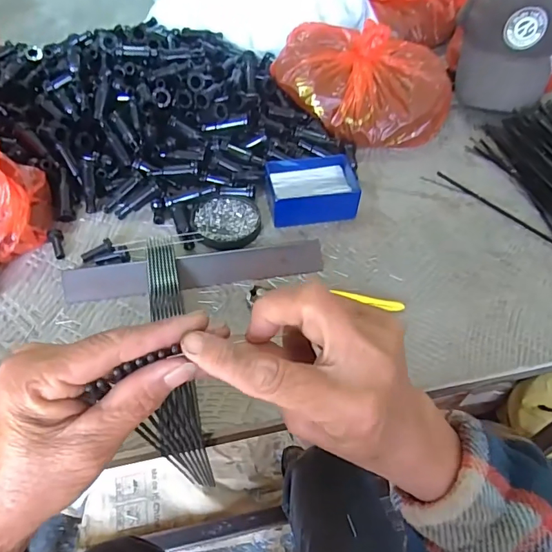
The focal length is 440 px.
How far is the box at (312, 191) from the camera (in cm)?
57.4
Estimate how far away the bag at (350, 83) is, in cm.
66.6
